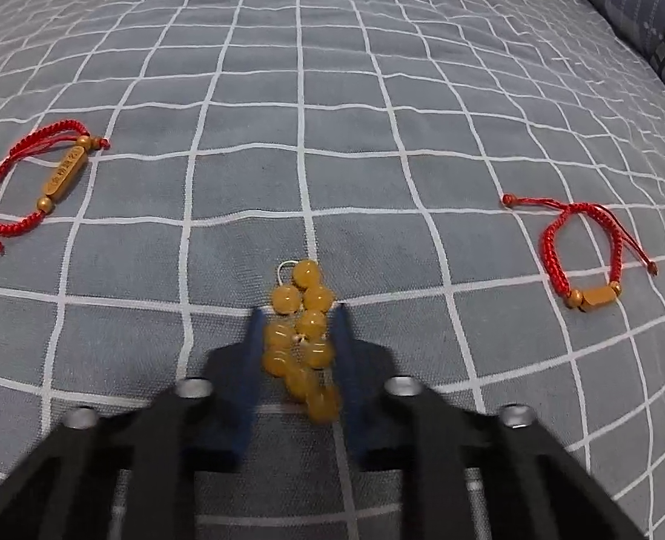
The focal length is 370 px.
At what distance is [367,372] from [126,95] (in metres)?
0.188

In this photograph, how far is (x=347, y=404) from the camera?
0.080 meters

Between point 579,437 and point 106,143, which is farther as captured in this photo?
point 106,143

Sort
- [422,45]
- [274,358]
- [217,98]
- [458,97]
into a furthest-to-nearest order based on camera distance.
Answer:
[422,45]
[458,97]
[217,98]
[274,358]

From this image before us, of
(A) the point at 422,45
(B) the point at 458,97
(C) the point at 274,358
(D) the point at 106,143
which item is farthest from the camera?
(A) the point at 422,45

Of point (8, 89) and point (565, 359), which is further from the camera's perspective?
point (8, 89)

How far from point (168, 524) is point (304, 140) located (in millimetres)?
158

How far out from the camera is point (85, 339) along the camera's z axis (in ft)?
0.347

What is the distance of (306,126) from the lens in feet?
0.560

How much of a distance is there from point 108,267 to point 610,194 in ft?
0.889

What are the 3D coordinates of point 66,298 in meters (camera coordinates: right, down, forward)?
(-0.096, 0.013, 0.111)

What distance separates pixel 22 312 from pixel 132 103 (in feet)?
0.405

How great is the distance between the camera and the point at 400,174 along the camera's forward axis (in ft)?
0.533

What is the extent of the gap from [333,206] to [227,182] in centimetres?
4.5

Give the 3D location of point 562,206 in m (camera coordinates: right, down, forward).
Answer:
(0.122, -0.030, 0.167)

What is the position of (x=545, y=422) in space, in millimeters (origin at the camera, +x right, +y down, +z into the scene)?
(81, 59, 116)

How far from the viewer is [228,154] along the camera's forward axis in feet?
0.507

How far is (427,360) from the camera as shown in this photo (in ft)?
0.399

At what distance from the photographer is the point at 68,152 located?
139 mm

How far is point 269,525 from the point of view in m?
0.091

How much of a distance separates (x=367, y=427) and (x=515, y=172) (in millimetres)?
161

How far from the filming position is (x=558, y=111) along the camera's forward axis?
22.8cm

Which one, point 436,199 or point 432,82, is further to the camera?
point 432,82
